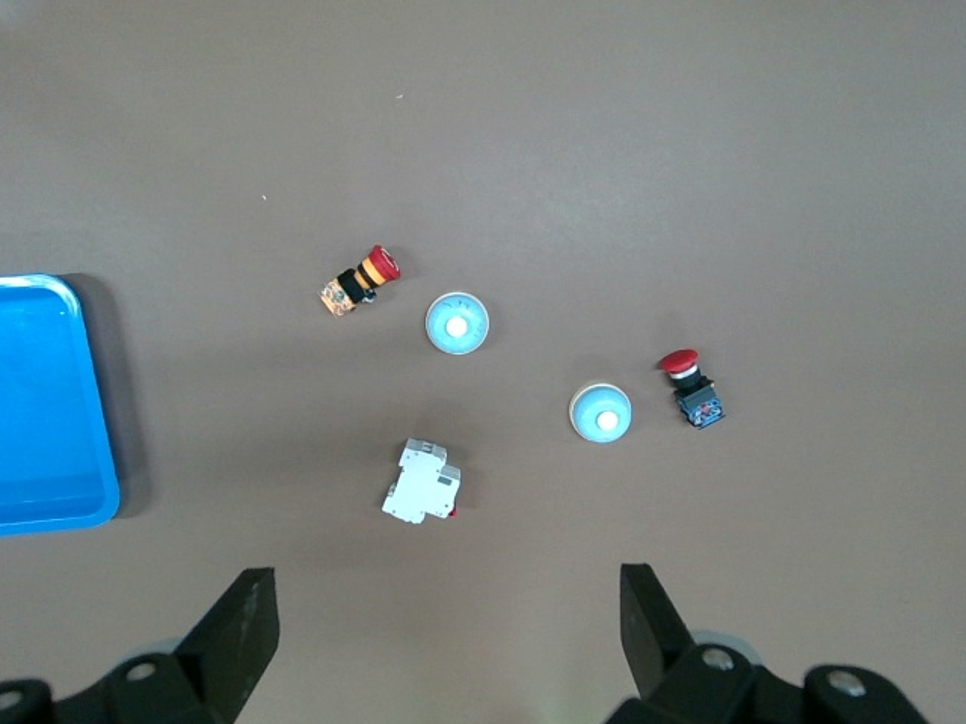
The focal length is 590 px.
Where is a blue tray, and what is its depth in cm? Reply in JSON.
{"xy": [58, 478], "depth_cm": 62.3}
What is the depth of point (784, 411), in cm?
62.5
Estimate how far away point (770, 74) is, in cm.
56.5
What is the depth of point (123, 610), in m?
0.652
